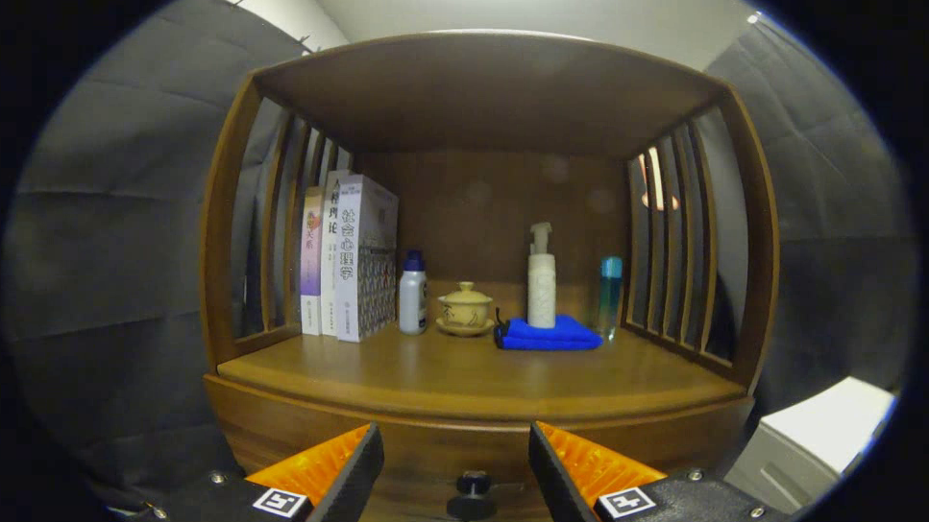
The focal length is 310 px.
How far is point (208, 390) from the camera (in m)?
0.24
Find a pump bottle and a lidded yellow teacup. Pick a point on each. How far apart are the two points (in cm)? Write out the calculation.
Pump bottle: at (541, 277), depth ≈ 46.3 cm
Lidded yellow teacup: at (466, 308), depth ≈ 44.2 cm
Offset across the image ≈ 12.6 cm
Depth offset = 46.3 − 44.2 = 2.1 cm
Distance = √(offset across the image² + depth offset²) = √(12.6² + 2.1²) = 12.8 cm
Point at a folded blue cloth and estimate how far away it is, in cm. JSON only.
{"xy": [548, 333], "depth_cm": 40.0}
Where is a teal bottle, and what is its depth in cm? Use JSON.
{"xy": [609, 296], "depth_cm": 44.6}
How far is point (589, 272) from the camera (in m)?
0.54
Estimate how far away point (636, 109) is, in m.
0.28
